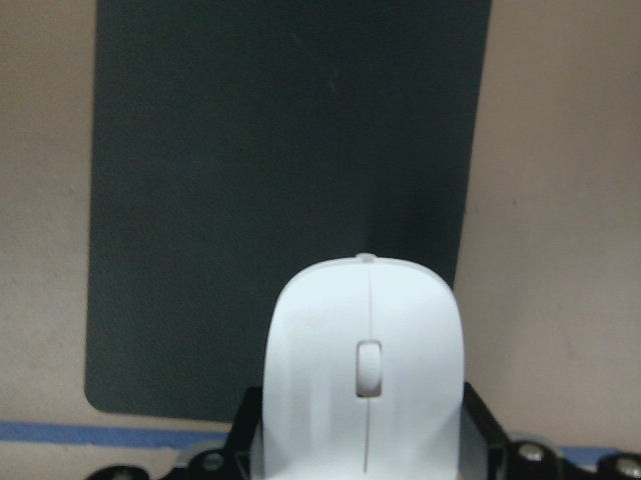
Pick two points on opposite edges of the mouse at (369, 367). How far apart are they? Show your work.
Physical size ≈ 5.6 cm
Endpoints: (264, 365), (463, 369)
Apparent size = sqrt((463 - 264)^2 + (369 - 365)^2) = 199 px
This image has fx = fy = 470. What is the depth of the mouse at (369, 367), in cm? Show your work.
Depth = focal length * physical size / apparent size = 470 * 5.6 / 199 = 13.2 cm
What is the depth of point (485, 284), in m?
0.211
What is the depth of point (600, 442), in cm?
22.3
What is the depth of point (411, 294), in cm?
12.9
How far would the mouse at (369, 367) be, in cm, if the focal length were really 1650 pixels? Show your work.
Depth = focal length * physical size / apparent size = 1650 * 5.6 / 199 = 46.4 cm
